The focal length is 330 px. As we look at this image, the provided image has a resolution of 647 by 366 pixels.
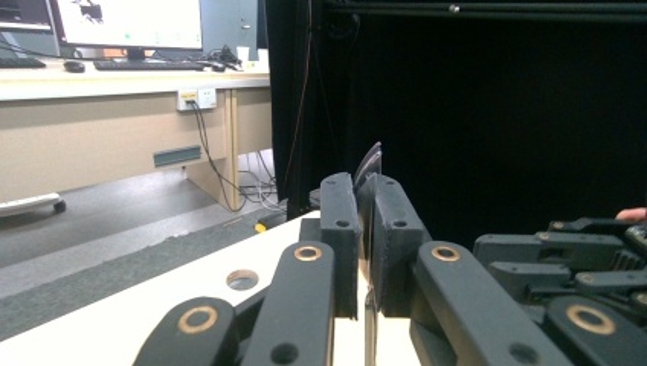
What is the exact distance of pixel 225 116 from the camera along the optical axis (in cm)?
159.4

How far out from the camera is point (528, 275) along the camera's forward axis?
0.18 m

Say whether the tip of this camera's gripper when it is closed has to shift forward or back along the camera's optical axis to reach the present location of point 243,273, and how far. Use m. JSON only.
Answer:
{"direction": "forward", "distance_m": 0.393}

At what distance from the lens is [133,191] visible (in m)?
1.89

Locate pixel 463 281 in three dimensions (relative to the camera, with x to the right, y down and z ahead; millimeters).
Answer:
(27, 19, 64)

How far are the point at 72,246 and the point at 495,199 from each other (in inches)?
68.17

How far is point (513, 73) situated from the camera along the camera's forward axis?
103.1 centimetres

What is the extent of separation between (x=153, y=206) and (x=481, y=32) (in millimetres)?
1698

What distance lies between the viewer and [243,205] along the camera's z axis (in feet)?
6.13

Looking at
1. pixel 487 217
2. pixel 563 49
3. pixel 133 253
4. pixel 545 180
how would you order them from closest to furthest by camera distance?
pixel 563 49, pixel 545 180, pixel 487 217, pixel 133 253

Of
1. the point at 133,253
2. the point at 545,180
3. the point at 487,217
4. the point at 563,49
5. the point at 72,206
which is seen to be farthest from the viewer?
the point at 72,206

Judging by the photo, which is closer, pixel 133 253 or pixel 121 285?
pixel 121 285

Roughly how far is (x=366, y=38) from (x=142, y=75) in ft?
3.00

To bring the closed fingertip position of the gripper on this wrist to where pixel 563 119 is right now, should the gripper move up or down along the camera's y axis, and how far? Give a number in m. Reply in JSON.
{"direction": "up", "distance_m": 0.196}

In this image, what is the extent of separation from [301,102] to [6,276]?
1.31 meters

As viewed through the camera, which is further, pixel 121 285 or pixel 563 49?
pixel 121 285

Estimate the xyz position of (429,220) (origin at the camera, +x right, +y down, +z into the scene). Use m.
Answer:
(0.447, 0.157, 1.399)

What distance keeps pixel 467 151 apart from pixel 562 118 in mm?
305

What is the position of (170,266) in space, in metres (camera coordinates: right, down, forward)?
(-0.637, 0.344, 1.367)

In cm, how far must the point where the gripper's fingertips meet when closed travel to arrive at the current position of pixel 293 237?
50.4

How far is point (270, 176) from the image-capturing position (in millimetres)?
2116

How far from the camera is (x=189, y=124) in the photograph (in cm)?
148.0

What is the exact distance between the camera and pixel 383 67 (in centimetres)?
135.1

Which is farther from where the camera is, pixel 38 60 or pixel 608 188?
pixel 38 60

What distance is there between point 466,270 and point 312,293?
0.03 meters

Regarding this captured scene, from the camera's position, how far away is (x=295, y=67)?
1.41 m

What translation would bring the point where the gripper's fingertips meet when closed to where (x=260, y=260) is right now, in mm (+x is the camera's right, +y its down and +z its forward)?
(-113, 118, 426)
